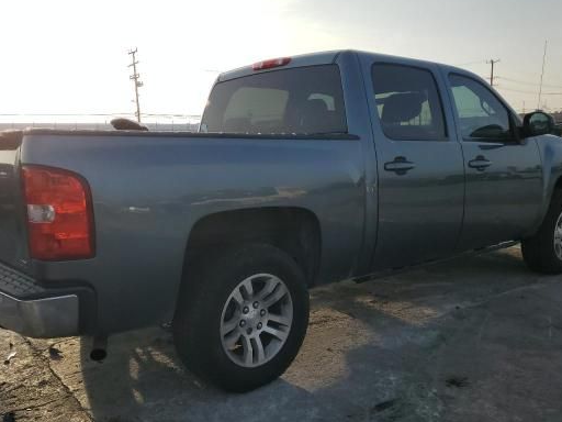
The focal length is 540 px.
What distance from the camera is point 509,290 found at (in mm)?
4968

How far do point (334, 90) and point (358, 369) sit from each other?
179 centimetres

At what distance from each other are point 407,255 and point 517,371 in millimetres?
1041

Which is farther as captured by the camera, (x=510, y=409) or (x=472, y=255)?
(x=472, y=255)

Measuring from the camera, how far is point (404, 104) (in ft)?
12.7

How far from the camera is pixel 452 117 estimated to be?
4202mm

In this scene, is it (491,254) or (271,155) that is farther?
(491,254)

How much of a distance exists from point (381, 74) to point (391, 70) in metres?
0.15

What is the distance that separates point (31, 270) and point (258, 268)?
114 centimetres

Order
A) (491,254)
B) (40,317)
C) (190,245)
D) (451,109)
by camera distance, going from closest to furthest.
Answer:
(40,317), (190,245), (451,109), (491,254)

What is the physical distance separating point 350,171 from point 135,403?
182 cm

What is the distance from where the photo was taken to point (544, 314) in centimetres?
431

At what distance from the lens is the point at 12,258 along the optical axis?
247cm

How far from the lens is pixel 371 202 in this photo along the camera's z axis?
11.2 feet

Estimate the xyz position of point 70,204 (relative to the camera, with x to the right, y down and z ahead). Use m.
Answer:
(-0.88, -0.03, 2.22)

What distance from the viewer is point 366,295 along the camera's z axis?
191 inches

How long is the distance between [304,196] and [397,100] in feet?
4.13

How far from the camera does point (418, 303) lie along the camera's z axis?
4579 millimetres

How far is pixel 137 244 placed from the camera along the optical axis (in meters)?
2.41

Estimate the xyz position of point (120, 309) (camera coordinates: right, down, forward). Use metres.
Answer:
(-0.75, 0.46, 2.45)

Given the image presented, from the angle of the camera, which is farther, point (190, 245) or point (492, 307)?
point (492, 307)

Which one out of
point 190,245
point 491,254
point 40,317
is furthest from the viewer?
point 491,254

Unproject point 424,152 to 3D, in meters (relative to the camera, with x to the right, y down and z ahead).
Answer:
(1.00, -0.41, 3.82)
